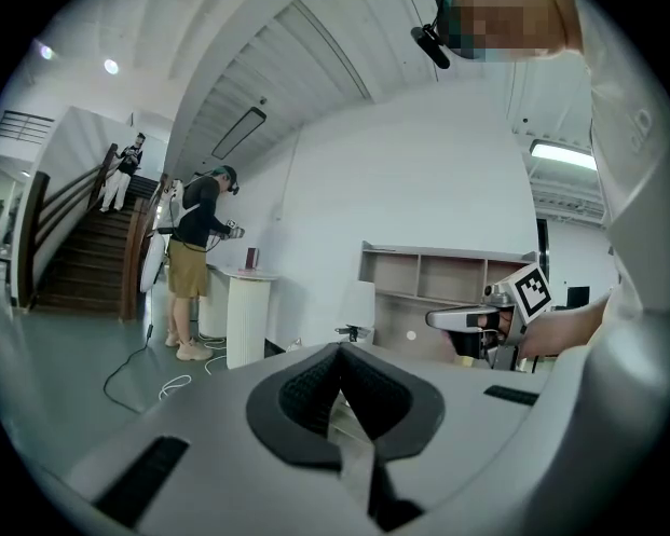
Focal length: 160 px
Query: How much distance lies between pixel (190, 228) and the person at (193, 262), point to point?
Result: 25.2 centimeters
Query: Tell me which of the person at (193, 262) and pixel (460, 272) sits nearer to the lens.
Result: Pixel (460, 272)
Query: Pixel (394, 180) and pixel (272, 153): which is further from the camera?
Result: Pixel (272, 153)
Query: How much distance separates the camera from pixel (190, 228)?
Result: 92.3 centimeters
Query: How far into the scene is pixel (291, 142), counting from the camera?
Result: 174.4 centimeters
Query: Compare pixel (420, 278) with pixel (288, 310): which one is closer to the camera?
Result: Pixel (420, 278)
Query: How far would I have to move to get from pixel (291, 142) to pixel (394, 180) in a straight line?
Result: 157.3 centimeters
